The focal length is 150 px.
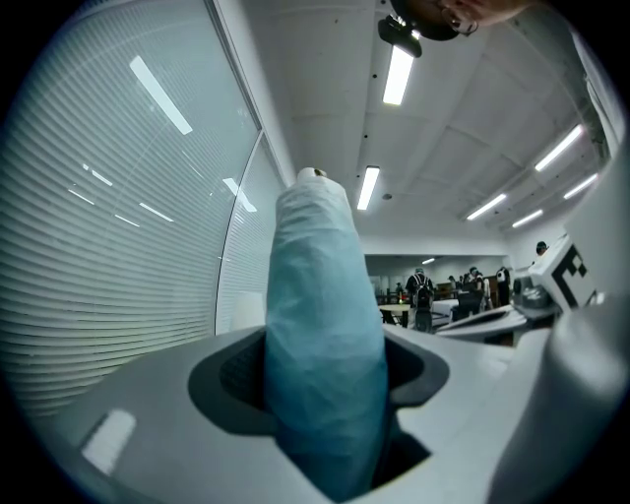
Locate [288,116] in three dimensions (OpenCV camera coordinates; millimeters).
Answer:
(-397, -1878, 1608)

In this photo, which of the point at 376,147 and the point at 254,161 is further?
the point at 376,147

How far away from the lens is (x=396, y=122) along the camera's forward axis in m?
1.77

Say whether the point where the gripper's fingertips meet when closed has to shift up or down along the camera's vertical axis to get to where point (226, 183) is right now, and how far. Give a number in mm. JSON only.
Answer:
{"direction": "up", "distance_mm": 441}

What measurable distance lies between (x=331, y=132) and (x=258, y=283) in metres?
2.47

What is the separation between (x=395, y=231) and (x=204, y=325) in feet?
14.53

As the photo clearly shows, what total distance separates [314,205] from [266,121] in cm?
153.9

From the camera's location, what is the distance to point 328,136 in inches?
82.09

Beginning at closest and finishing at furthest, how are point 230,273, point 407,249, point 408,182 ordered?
point 230,273 < point 408,182 < point 407,249

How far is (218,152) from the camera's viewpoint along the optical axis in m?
0.60

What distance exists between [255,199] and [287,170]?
100.1 centimetres

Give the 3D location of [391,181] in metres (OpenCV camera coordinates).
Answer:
(1.733, -1.671, 3.099)

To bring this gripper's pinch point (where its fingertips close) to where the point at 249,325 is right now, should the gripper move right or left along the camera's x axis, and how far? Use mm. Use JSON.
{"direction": "left", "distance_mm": 302}

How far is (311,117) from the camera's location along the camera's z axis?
69.10 inches

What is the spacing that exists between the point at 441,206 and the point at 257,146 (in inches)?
200.05

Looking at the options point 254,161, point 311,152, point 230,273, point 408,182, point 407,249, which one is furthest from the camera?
point 407,249

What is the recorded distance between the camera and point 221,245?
2.370ft

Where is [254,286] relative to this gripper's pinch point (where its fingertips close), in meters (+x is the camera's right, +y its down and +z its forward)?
(-0.495, 0.214, 0.968)

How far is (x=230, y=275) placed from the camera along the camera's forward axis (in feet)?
2.61

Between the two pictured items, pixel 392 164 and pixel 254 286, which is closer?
pixel 254 286

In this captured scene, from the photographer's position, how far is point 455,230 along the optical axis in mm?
3751

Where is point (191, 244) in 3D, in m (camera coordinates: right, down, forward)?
(-0.538, -0.033, 0.521)

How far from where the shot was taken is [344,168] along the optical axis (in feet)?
9.10

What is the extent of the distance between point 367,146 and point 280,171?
189.9 centimetres

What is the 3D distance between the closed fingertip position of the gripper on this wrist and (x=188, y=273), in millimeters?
680

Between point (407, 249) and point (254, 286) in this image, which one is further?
point (407, 249)

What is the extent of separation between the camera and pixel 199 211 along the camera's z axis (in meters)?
0.55
